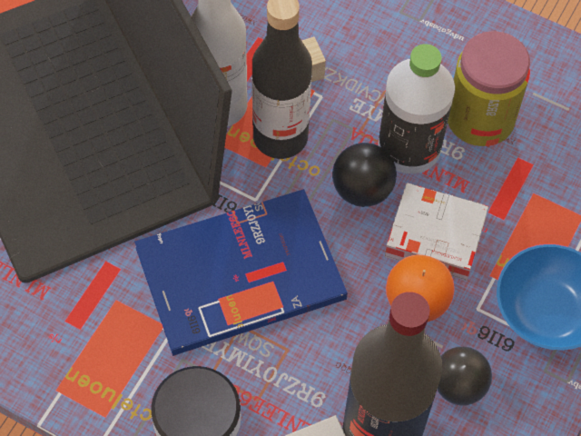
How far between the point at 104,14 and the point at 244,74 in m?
0.209

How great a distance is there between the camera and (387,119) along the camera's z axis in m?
1.407

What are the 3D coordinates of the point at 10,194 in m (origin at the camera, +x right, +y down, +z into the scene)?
(-0.291, -0.024, 1.433)

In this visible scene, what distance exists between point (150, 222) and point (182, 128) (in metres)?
0.104

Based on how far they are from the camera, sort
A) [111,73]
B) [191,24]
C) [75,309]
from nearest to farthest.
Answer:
1. [191,24]
2. [75,309]
3. [111,73]

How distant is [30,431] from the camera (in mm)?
2146

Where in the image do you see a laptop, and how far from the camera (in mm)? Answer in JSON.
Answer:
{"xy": [103, 126], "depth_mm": 1472}

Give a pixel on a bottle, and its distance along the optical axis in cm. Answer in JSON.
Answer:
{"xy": [394, 374], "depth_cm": 112.5}

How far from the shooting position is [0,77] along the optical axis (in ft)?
4.920

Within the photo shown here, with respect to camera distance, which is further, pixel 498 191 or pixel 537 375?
pixel 498 191

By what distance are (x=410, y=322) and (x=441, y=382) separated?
27.1 centimetres

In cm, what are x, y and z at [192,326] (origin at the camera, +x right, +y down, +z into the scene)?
(-9.7, 10.7, 136.3)

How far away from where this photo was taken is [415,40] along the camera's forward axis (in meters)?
1.547

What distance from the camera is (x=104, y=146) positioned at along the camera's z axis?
1460 millimetres

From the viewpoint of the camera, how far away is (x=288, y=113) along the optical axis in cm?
139.2

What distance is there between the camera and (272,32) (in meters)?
1.299

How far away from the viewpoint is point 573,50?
5.065ft

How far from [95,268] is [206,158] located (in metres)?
0.161
